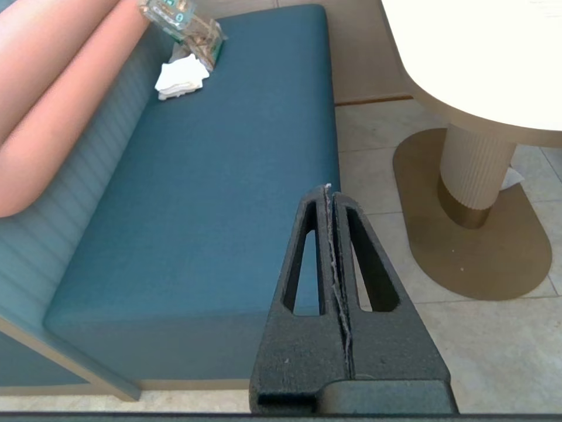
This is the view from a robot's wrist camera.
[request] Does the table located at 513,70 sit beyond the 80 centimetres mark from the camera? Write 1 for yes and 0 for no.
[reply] 0
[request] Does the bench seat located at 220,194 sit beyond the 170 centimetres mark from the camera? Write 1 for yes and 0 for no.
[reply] 0
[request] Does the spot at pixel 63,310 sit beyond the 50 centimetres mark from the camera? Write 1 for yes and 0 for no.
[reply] 1
